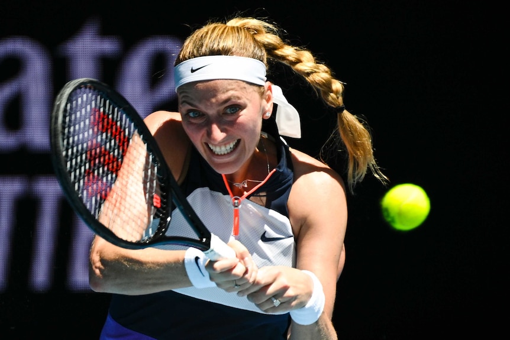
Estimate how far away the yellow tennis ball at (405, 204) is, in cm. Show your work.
Opposite edges: (380, 206), (430, 206)
Actual span ≈ 8.1 cm
Span in the image = 430 − 380 = 50 px
Focal length ≈ 6200 px
Depth = focal length × actual span ÷ span in the image = 6200 × 8.1 ÷ 50 = 1004.4 cm
